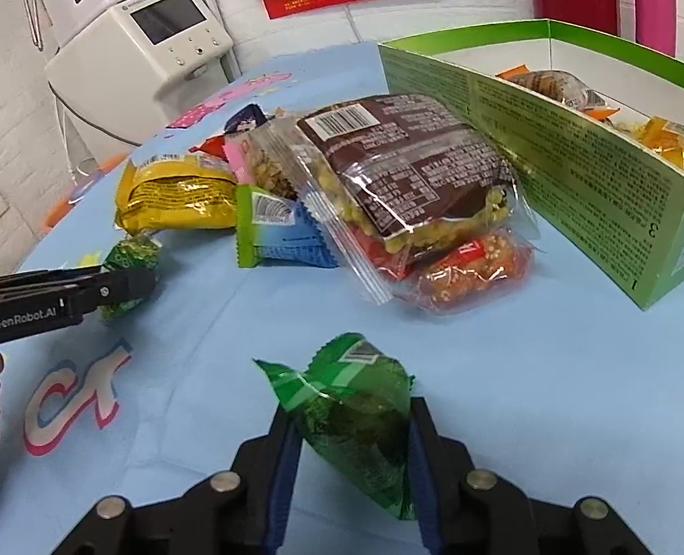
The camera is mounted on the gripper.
- i need the depth for the small green wrapper at 352,411
A. 0.07 m
B. 0.10 m
- B.
- How far away from the viewer does pixel 363,464 sit?
A. 0.10 m
B. 0.21 m
- A.
- Depth of pixel 104,220 from the viewer?
A. 0.77 m
B. 0.36 m
C. 0.16 m
- B.
- For this image, determine the depth of the box at 586,137.
A. 0.13 m
B. 0.06 m
C. 0.09 m
- A.
